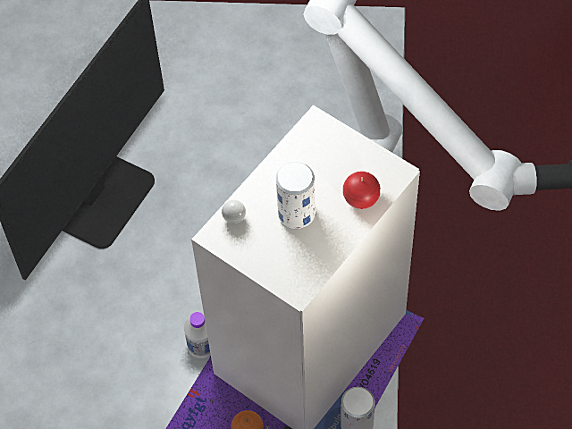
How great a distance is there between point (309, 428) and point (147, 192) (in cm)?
68.0

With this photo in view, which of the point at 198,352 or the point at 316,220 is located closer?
the point at 316,220

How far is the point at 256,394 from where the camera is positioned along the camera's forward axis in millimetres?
2893

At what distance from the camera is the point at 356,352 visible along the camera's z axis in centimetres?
286.2

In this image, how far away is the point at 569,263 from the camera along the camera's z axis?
4.117 m

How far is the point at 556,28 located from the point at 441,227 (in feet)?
2.736

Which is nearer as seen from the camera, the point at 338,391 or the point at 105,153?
the point at 338,391

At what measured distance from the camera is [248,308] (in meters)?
2.563

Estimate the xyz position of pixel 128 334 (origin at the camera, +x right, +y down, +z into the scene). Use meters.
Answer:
(-0.334, 0.254, 3.027)

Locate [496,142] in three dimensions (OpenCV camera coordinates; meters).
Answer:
(0.638, -0.218, 4.337)

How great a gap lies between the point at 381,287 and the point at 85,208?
2.538ft

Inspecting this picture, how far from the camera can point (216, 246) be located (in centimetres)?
248.6

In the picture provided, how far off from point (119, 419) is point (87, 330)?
0.721 ft

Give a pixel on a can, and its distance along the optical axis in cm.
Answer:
[357, 408], 279.4 cm

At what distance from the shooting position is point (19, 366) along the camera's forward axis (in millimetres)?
2995

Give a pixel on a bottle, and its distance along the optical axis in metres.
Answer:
(197, 336), 2.915 metres

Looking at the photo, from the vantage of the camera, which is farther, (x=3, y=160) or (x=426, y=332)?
(x=426, y=332)

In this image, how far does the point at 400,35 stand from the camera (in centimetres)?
341.6

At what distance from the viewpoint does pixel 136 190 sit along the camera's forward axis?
3199mm
